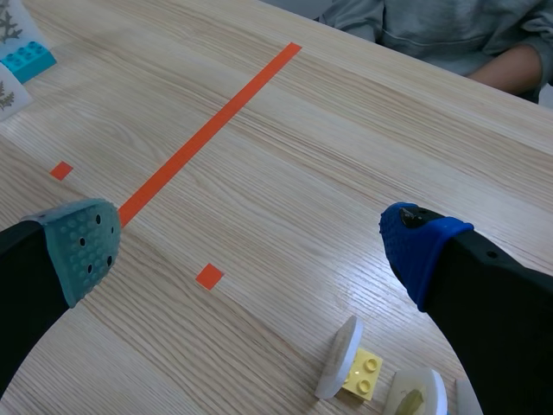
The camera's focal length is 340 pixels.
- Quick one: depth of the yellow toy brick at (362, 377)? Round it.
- Relative to the camera, the yellow toy brick at (362, 377) sits at a depth of 0.25 m.
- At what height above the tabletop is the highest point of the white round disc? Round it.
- The top of the white round disc is 0.08 m above the tabletop.
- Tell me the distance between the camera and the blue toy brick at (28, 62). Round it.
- The depth of the blue toy brick at (28, 62) is 0.44 m.
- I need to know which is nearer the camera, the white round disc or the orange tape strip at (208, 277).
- The nearer to the camera, of the white round disc and the orange tape strip at (208, 277), is the white round disc.
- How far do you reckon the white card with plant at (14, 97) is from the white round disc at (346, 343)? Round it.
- Going straight from the white card with plant at (14, 97) to the white round disc at (346, 343) covers 0.47 m.
